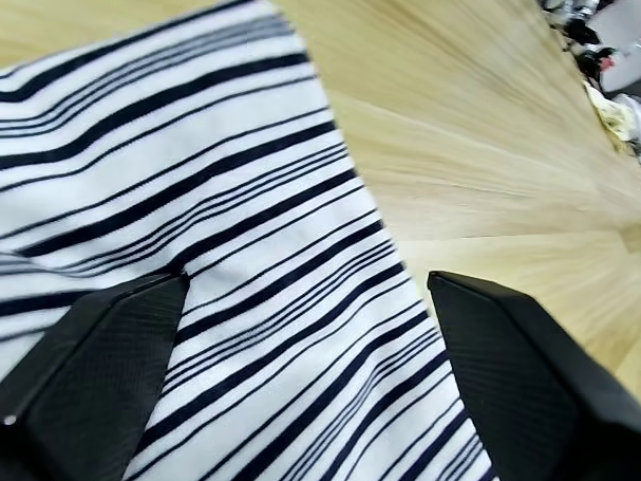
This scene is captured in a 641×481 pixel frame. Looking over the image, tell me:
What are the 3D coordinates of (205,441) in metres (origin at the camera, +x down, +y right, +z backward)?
(0.053, -0.031, -0.082)

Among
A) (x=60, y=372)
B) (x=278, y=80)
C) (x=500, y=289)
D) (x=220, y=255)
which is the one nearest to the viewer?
(x=60, y=372)

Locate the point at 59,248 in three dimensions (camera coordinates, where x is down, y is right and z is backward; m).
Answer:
(0.002, -0.067, -0.081)

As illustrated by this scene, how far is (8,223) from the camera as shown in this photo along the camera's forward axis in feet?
0.25

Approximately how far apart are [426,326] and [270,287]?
0.08m

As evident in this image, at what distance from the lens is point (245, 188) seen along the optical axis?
0.376 feet

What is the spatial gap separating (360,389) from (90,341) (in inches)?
3.50

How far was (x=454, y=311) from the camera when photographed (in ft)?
0.28

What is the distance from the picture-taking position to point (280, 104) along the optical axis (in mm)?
139

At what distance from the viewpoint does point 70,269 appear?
0.08m

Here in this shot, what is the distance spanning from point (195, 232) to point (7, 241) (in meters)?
0.04

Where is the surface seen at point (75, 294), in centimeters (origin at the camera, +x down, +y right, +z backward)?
(1.3, -6.1, -7.8)

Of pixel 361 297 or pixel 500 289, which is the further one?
pixel 361 297

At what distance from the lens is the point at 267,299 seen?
0.348ft

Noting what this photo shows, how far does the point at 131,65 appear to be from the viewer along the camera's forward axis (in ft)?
0.35

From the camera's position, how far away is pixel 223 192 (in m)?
0.11

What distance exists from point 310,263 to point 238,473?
0.225 feet

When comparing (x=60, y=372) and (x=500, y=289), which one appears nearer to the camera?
(x=60, y=372)

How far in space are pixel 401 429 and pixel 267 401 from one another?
0.190 feet

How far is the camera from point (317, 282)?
12.0cm

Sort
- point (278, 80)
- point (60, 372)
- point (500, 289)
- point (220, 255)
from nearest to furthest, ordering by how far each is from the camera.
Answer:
point (60, 372), point (500, 289), point (220, 255), point (278, 80)

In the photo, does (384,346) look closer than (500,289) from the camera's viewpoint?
No
